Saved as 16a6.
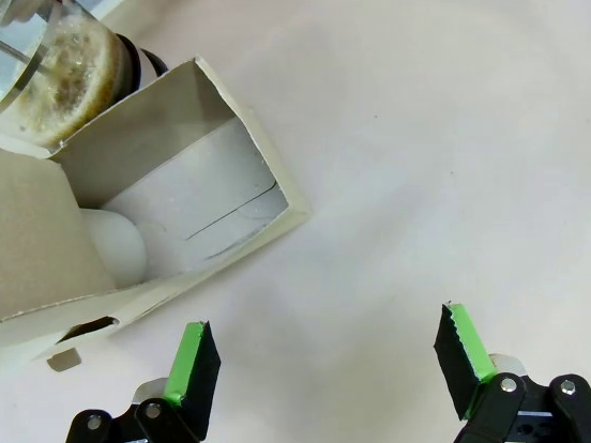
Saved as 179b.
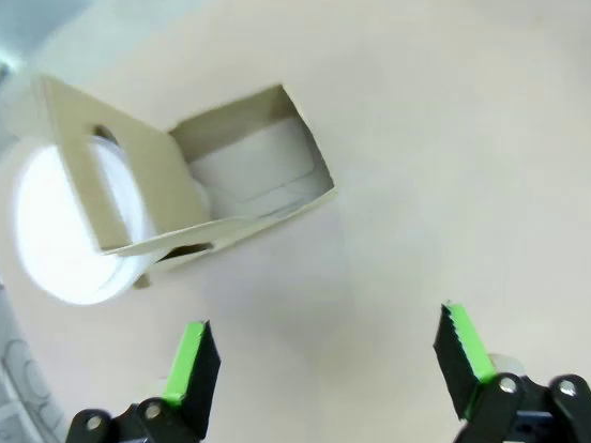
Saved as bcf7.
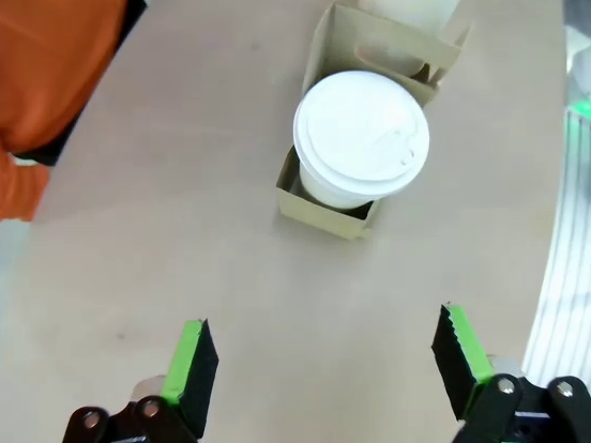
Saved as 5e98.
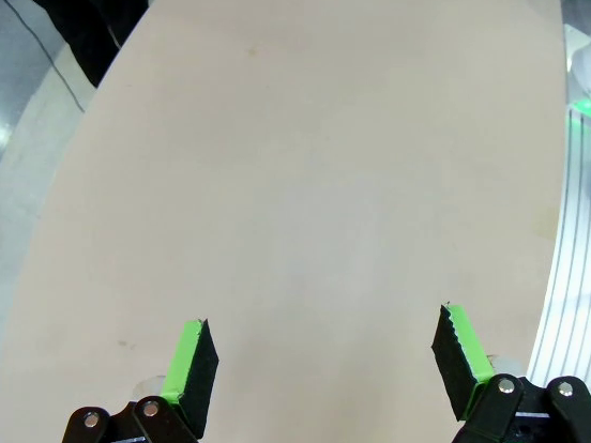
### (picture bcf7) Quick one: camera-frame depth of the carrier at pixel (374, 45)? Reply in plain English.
The carrier at pixel (374, 45) sits about 9.4 inches away.

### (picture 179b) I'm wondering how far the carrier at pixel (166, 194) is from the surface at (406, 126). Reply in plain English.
Estimated: 8.8 inches.

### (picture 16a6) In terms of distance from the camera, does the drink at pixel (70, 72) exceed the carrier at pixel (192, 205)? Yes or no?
no

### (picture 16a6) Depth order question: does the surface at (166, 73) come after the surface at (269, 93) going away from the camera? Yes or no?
no

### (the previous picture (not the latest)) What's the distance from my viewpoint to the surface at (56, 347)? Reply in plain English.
It's about 15.0 inches away.

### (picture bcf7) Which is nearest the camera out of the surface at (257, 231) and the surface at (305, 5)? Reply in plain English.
The surface at (257, 231) is closest.

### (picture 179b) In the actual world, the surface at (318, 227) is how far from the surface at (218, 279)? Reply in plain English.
About 4.1 inches, straight-line.

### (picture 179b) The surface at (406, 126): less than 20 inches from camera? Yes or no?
yes

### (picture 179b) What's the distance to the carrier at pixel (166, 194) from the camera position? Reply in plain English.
Approximately 8.5 inches.

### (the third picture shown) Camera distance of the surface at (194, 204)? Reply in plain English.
About 16.4 inches from the camera.

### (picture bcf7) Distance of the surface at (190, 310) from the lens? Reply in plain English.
I'd estimate 15.4 inches.

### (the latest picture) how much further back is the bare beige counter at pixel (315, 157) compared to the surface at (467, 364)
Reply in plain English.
Around 12.8 inches, I think.

